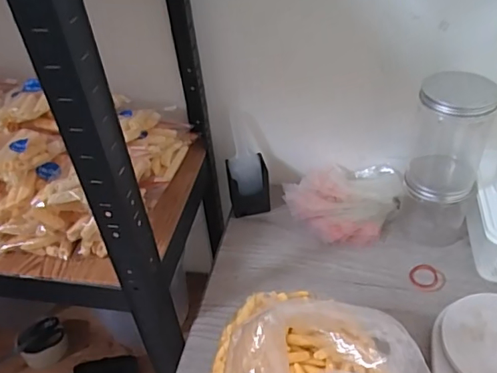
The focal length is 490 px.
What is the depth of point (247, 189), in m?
0.751
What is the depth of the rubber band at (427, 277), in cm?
66.8
